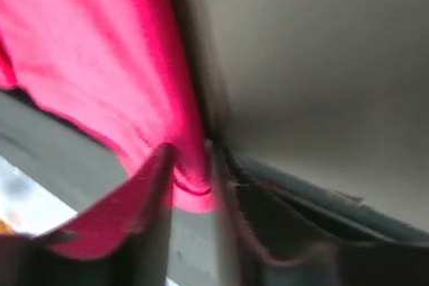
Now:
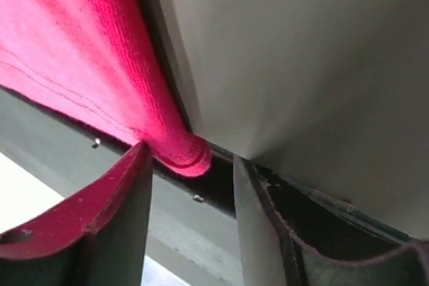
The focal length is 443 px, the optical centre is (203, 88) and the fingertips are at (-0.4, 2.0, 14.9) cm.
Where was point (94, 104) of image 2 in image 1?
[137, 125]
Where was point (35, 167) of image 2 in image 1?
[75, 198]
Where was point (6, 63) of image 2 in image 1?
[65, 91]
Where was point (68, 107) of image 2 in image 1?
[114, 131]
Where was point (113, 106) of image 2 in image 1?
[153, 125]
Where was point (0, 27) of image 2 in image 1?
[64, 60]
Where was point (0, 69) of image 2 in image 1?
[59, 97]
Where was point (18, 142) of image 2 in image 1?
[63, 174]
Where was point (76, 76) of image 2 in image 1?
[125, 99]
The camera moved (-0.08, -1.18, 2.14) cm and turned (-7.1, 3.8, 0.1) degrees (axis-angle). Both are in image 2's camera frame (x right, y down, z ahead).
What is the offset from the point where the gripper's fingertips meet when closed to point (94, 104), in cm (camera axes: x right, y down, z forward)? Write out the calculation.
In image 1: (137, 125)
Lens distortion: small
Without the rotation = (137, 125) rotated by (7.1, -3.8, -0.1) degrees = (107, 70)
Shift in y = 70 - 104 = -34 px
Pixels from centre = 70 - 88 = -18 px
Depth = (focal length * move down - pixels from centre * move ahead) / shift = (443 * (-1.18) - (-18) * 2.14) / (-34) = (-522.74 - (-38.52)) / (-34) = -484.22 / (-34) = 14.2 cm
Right of the camera = (x - centre x) * depth / focal length = (94 - 203) * 14.2 / 443 = -3.5 cm
Down from the camera = (y - centre y) * depth / focal length = (104 - 88) * 14.2 / 443 = 0.5 cm
Offset = (right, down, depth) - fingertips = (-3.5, 0.5, 14.2) - (-0.4, 2.0, 14.9) = (-3.1, -1.5, -0.7) cm
Between the fingers? maybe
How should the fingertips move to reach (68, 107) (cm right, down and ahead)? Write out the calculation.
In image 1: (114, 131)
Lens distortion: small
Without the rotation = (114, 131) rotated by (7.1, -3.8, -0.1) degrees = (83, 76)
Shift in y = 76 - 107 = -31 px
Pixels from centre = 76 - 88 = -12 px
Depth = (focal length * move down - pixels from centre * move ahead) / shift = (443 * (-1.18) - (-12) * 2.14) / (-31) = (-522.74 - (-25.68)) / (-31) = -497.06 / (-31) = 16.0 cm
Right of the camera = (x - centre x) * depth / focal length = (68 - 203) * 16.0 / 443 = -4.9 cm
Down from the camera = (y - centre y) * depth / focal length = (107 - 88) * 16.0 / 443 = 0.7 cm
Offset = (right, down, depth) - fingertips = (-4.9, 0.7, 16.0) - (-0.4, 2.0, 14.9) = (-4.5, -1.3, 1.1) cm
Between the fingers? no
